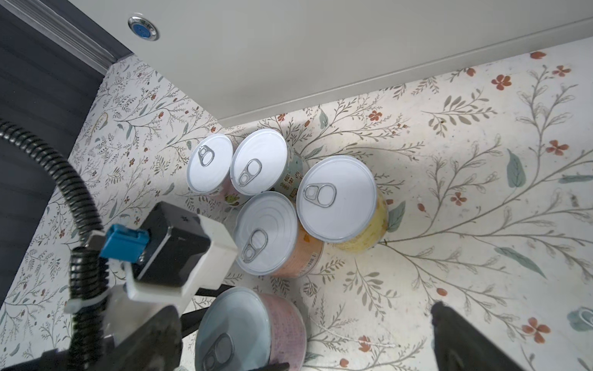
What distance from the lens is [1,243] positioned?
610mm

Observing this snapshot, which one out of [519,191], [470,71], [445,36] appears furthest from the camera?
[470,71]

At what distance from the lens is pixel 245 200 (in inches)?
13.54

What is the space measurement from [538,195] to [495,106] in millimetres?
90

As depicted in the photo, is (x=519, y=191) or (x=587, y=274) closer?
(x=587, y=274)

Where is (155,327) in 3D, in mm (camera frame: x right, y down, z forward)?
(-44, 41, 85)

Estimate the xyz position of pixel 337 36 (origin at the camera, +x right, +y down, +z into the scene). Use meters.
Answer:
(0.042, -0.141, 0.253)

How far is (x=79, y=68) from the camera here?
758 mm

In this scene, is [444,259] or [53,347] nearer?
[444,259]

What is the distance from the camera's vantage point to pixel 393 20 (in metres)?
0.232

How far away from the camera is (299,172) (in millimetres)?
292

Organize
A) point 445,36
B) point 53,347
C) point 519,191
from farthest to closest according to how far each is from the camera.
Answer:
point 53,347 → point 445,36 → point 519,191

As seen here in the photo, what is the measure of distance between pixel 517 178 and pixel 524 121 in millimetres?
54

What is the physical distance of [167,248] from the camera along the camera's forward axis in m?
0.145

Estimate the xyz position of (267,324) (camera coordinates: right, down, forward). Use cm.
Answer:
(-2.2, 10.1, 20.7)

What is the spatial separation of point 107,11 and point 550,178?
42.9 centimetres

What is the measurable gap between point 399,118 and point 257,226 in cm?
19.4

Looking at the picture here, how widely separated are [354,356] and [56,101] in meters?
0.904

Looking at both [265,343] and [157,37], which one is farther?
[157,37]

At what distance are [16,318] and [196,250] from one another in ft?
2.102

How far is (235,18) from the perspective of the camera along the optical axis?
247 millimetres

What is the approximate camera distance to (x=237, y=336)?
21.7 centimetres

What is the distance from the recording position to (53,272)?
520mm
